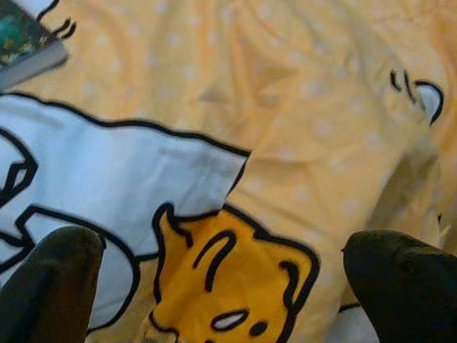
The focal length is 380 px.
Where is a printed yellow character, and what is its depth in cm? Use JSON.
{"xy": [232, 282], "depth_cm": 24.9}
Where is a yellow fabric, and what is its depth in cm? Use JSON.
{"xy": [276, 72], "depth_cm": 25.7}
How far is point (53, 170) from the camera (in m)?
0.246
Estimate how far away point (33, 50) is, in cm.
27.6
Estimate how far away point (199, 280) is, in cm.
26.3
